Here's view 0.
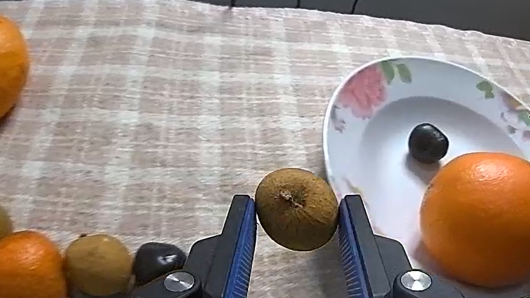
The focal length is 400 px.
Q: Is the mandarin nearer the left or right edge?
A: left
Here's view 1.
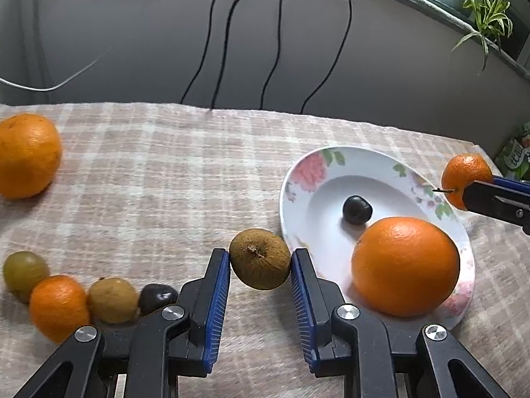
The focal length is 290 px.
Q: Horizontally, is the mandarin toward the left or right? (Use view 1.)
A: left
